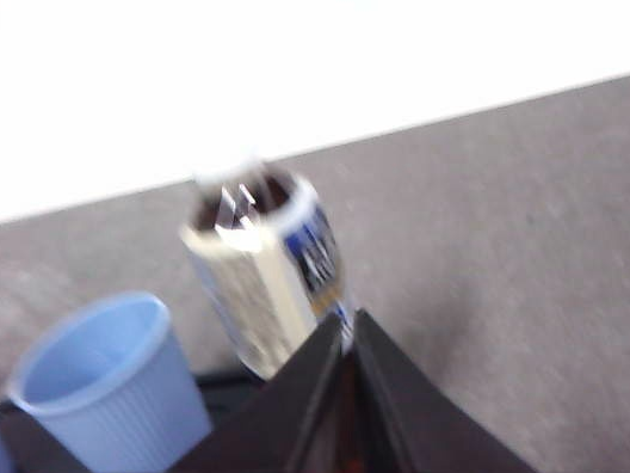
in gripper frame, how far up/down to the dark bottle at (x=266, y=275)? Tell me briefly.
The gripper should go 3.1 cm down.
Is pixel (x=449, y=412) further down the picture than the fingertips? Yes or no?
Yes.
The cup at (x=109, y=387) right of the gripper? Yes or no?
no
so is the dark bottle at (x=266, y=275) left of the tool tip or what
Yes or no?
yes
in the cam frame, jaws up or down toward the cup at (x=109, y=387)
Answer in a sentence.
In the wrist camera frame, the gripper points at the cup at (x=109, y=387) by going down.
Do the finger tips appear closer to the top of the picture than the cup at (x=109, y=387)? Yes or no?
Yes.
